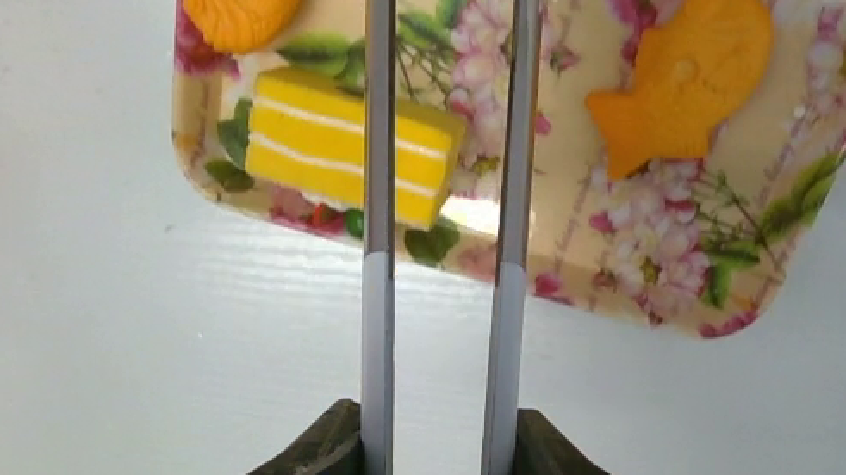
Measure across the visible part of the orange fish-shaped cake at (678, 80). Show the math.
Actual size: about 3.3 cm
Opposite edges: (639, 46), (723, 120)
Size in pixels = sqrt((723 - 639)^2 + (120 - 46)^2) = 112 px
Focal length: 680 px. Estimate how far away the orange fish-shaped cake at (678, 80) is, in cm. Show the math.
Depth = focal length * actual size / size in pixels = 680 * 3.3 / 112 = 20.0 cm
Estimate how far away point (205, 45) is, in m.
0.222
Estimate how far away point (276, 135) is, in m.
0.212
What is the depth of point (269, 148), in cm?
21.5
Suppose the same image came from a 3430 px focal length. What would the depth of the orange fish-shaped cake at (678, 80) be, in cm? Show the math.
Depth = focal length * actual size / size in pixels = 3430 * 3.3 / 112 = 101.1 cm
